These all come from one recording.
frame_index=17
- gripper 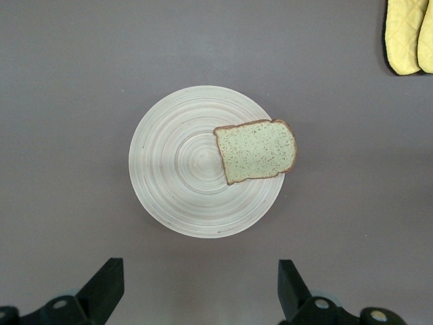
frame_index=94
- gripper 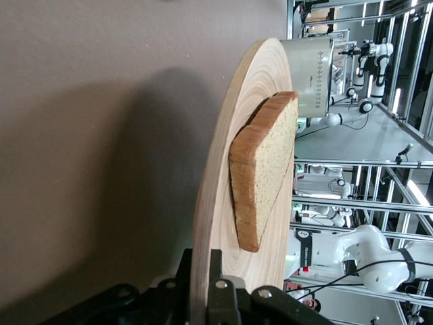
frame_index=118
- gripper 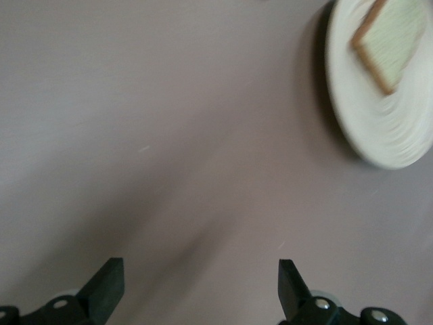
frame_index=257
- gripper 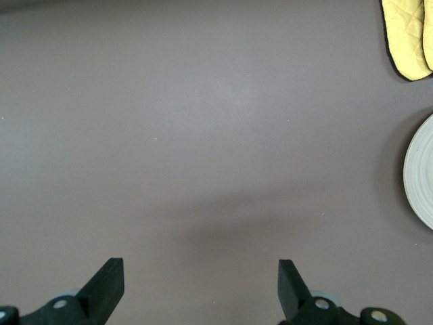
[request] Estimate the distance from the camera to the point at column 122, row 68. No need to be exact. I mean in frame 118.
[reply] roughly 23 centimeters
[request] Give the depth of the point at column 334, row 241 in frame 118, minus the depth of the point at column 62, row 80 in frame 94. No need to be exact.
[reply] 26 centimeters
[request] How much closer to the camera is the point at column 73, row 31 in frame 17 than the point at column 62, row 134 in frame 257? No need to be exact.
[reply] 9 centimeters
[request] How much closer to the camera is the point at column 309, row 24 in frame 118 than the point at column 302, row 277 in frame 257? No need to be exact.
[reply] 22 centimeters
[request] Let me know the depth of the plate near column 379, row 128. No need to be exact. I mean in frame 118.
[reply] roughly 39 centimeters
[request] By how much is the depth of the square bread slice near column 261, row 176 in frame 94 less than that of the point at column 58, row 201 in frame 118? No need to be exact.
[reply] 5 centimeters
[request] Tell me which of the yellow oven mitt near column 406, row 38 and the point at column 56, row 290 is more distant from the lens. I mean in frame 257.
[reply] the point at column 56, row 290
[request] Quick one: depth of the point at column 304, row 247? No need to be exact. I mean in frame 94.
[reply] roughly 86 centimeters
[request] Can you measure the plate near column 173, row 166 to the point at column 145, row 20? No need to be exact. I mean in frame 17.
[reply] roughly 27 centimeters
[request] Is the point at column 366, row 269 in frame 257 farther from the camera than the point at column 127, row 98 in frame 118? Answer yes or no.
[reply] yes
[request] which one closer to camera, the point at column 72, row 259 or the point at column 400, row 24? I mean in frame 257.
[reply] the point at column 400, row 24
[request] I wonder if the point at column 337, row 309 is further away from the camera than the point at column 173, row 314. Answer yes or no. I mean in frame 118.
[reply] no
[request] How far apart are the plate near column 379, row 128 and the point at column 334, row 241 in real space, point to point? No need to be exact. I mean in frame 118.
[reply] roughly 18 centimeters
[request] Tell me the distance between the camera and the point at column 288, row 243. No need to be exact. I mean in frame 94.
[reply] roughly 88 centimeters
